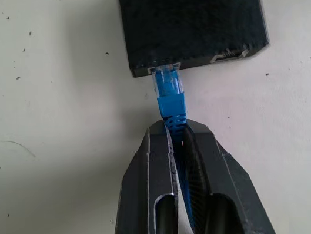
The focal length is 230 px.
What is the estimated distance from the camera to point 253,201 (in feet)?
0.20

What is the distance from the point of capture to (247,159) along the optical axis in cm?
10.3

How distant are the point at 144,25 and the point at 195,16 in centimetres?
1.9

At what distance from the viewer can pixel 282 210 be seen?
10.0 centimetres

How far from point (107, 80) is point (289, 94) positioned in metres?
0.08

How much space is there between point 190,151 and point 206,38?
42mm

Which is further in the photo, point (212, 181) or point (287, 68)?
point (287, 68)

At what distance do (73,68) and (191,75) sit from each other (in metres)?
0.05

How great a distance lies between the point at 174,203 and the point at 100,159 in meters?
0.05

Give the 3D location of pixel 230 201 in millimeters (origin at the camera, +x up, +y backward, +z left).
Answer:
(-22, -60, -19)

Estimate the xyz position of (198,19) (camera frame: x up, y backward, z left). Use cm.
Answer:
(3.6, -8.5, -1.6)

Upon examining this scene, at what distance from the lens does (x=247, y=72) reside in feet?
0.34

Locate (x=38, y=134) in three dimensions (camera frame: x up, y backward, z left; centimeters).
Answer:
(-0.8, -10.4, 5.3)

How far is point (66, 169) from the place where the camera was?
102mm

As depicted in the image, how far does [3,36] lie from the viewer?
10.6 cm

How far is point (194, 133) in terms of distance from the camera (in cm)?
8.3

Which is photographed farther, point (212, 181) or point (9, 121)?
point (9, 121)

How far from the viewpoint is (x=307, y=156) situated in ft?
0.33

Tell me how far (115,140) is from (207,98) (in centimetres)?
4.5

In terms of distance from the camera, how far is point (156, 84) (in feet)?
0.29

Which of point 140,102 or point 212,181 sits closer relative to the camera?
point 212,181
